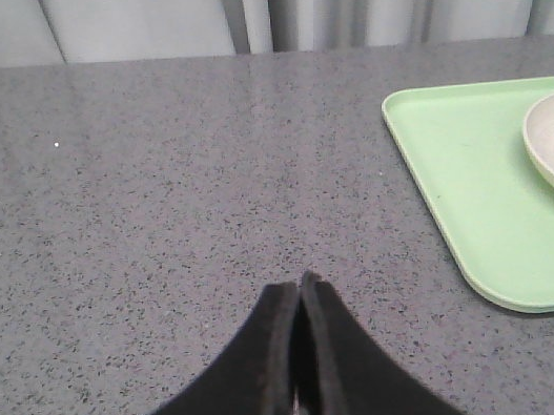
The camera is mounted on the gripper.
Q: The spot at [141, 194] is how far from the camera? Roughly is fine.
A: The depth is 41 centimetres.
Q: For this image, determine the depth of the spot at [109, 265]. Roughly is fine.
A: Looks like 35 centimetres.
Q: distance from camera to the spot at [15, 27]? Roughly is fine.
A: Depth: 58 centimetres.
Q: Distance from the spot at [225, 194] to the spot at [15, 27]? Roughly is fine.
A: approx 35 centimetres
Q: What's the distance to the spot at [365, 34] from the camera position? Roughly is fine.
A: Its depth is about 61 centimetres.
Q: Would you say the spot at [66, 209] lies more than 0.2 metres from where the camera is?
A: yes
